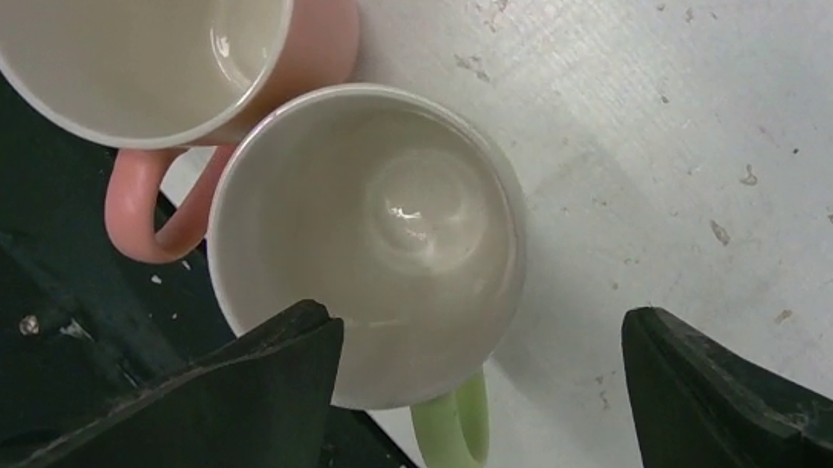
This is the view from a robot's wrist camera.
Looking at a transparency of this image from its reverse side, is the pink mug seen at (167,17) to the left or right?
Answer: Right
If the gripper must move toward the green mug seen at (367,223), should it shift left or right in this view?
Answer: Left
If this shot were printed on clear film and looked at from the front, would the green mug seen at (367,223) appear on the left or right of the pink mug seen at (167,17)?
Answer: Right
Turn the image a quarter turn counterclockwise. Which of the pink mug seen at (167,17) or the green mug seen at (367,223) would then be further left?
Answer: The pink mug
